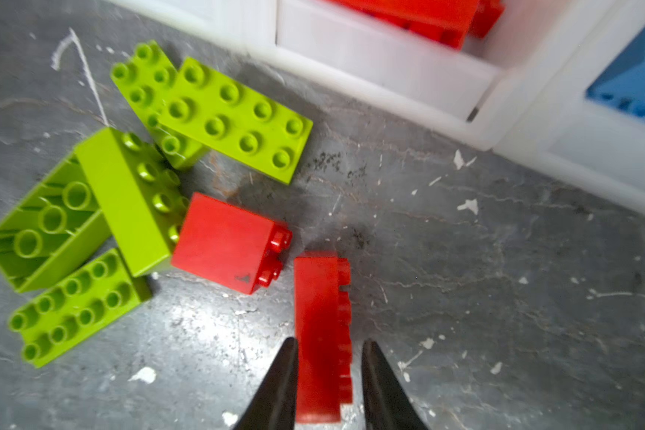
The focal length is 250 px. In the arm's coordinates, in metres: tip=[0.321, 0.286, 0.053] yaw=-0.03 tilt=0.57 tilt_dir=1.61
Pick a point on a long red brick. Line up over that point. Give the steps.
Long red brick: pixel (321, 293)
Spot straight below the gripper: (330, 339)
Error right in the image ~ -0.005 m
Error up in the image ~ 0.017 m
Image right, in the arm's axes = (cos(yaw), sin(yaw)) = (cos(-0.03), sin(-0.03)) = (1.000, -0.030)
Image up, in the arm's axes = (-sin(yaw), cos(yaw)) = (0.030, 1.000)
Move = error right * image right + error up * image up = -0.005 * (1.000, -0.030) + 0.017 * (0.030, 1.000) = (-0.004, 0.017) m
Goal = tip + move = (0.321, 0.286) + (-0.004, 0.017) = (0.317, 0.303) m
Distance to move = sqrt((-0.004)**2 + 0.017**2) = 0.017 m
Already lined up (within 0.02 m)? 0.017 < 0.02, so yes
